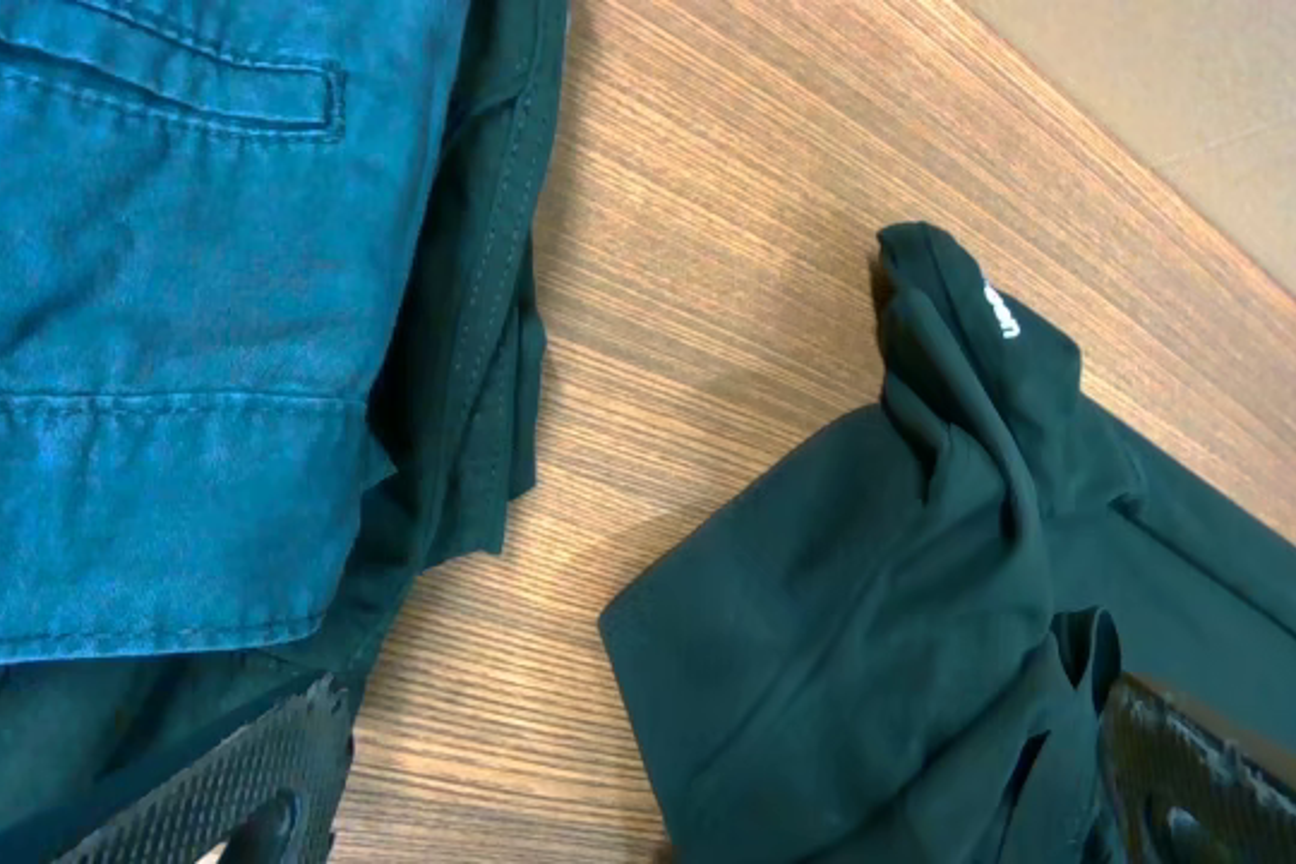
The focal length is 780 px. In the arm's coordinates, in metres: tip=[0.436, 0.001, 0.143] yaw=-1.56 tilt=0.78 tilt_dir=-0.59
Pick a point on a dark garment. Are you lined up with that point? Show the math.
Dark garment: at (865, 649)
Going straight down, the gripper lands at: (468, 622)
Gap right in the picture ~ 0.129 m
Gap up in the picture ~ -0.010 m
Picture right, in the arm's axes = (cos(yaw), sin(yaw)) = (cos(-1.56), sin(-1.56)) = (0.011, -1.000)
Picture up, in the arm's axes = (-sin(yaw), cos(yaw)) = (1.000, 0.011)
Move = gap right * picture right + gap up * picture up = 0.129 * (0.011, -1.000) + (-0.010) * (1.000, 0.011) = (-0.009, -0.129) m
Goal = tip + move = (0.436, 0.001) + (-0.009, -0.129) = (0.427, -0.128) m
Length of the move = sqrt((-0.009)**2 + (-0.129)**2) = 0.129 m
Lined up (within 0.02 m)? 0.129 >= 0.02, so no
